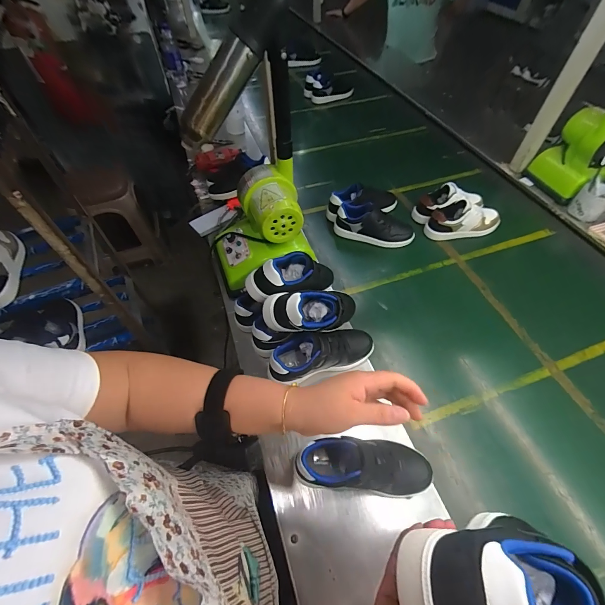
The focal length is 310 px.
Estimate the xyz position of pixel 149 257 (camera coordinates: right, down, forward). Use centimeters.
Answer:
(-82.7, -24.3, 169.4)

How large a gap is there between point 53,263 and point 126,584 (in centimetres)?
76.4

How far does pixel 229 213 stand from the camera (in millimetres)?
921

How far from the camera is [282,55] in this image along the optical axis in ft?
1.696

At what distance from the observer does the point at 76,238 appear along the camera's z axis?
2.500 ft

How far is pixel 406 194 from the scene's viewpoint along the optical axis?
3.518 ft

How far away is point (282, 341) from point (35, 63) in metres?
1.517

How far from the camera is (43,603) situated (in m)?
0.144

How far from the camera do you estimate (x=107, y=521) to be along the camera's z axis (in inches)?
6.95

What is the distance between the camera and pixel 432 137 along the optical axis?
4.074 feet

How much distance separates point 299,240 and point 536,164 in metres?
0.855

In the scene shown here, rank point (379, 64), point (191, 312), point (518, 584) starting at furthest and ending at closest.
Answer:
point (379, 64) → point (191, 312) → point (518, 584)

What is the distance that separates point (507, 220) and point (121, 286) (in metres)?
1.288

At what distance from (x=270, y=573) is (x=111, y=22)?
1825 millimetres

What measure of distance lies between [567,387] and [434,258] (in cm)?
41.5

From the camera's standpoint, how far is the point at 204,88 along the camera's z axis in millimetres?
504

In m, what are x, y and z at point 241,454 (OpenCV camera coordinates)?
(-0.067, 0.167, 0.344)

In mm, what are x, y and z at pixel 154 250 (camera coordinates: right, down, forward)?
(-799, -280, 1689)

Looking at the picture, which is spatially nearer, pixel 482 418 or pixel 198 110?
pixel 198 110

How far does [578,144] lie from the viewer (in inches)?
35.52

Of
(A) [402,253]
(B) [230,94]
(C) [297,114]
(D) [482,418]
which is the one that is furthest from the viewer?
(C) [297,114]

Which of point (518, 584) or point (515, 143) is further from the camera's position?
point (515, 143)

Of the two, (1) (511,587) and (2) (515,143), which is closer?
(1) (511,587)
